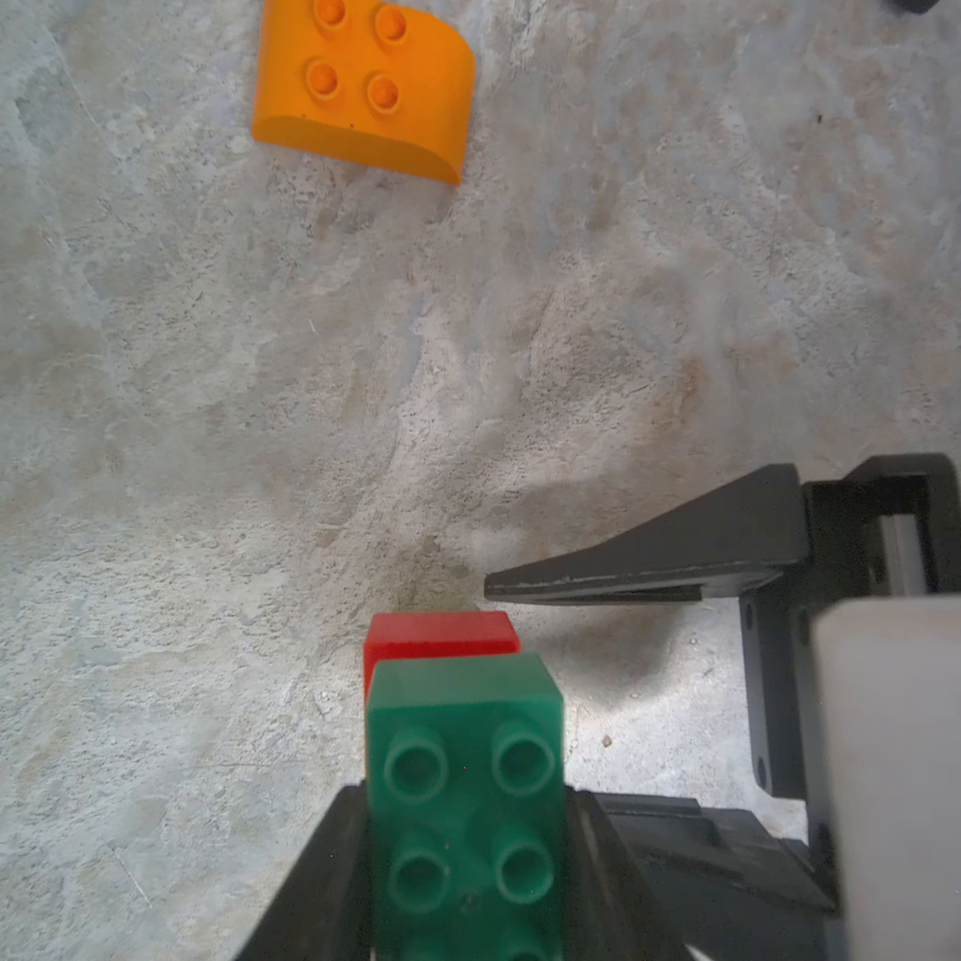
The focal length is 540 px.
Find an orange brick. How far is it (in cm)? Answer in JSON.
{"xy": [363, 90], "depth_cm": 14.3}
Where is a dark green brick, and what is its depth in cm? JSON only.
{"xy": [462, 725], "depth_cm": 7.7}
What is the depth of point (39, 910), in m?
0.177
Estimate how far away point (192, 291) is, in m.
0.156
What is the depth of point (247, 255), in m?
0.157
